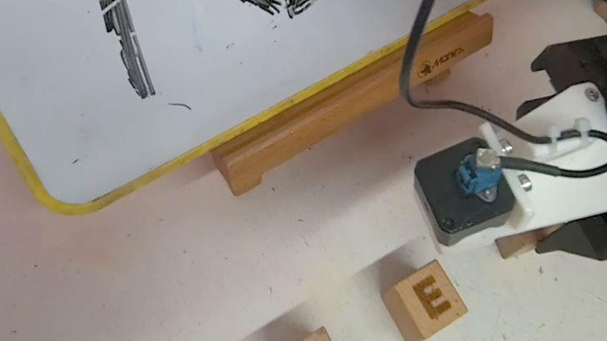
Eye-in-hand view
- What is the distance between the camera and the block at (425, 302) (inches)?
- Around 12.2 in.
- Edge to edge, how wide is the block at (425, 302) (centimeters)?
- 3.7 cm, roughly.
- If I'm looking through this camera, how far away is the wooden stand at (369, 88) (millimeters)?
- Roughly 342 mm from the viewpoint.
